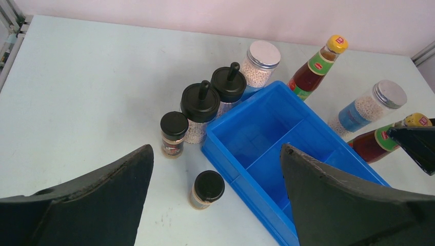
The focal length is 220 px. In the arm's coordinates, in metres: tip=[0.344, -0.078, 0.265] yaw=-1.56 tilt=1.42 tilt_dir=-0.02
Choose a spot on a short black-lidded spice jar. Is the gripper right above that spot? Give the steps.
Short black-lidded spice jar: pixel (207, 188)
Where the gripper would land: (184, 210)
Offset right in the picture ≈ 0.020 m
Offset up in the picture ≈ 0.013 m
Picture right, in the arm's axes = (cos(yaw), sin(yaw)) = (cos(-1.56), sin(-1.56)) = (0.011, -1.000)
Picture up, in the arm's axes = (-sin(yaw), cos(yaw)) = (1.000, 0.011)
Move = offset right × picture right + offset up × picture up = 0.020 × (0.011, -1.000) + 0.013 × (1.000, 0.011) = (0.013, -0.020) m
Goal = tip + move = (0.344, -0.078) + (0.013, -0.020) = (0.357, -0.098) m
Distance to move = √(0.013² + (-0.020)²) = 0.024 m
Lined up (within 0.02 m)? 0.024 ≥ 0.02, so no
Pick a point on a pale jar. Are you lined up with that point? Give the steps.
Pale jar: pixel (261, 61)
Where the gripper would land: (184, 210)
Offset right in the picture ≈ 0.098 m
Offset up in the picture ≈ 0.209 m
Picture right, in the arm's axes = (cos(yaw), sin(yaw)) = (cos(-1.56), sin(-1.56)) = (0.011, -1.000)
Picture up, in the arm's axes = (-sin(yaw), cos(yaw)) = (1.000, 0.011)
Move = offset right × picture right + offset up × picture up = 0.098 × (0.011, -1.000) + 0.209 × (1.000, 0.011) = (0.210, -0.096) m
Goal = tip + move = (0.344, -0.078) + (0.210, -0.096) = (0.554, -0.174) m
Distance to move = √(0.210² + (-0.096)²) = 0.231 m
Lined up (within 0.02 m)? 0.231 ≥ 0.02, so no
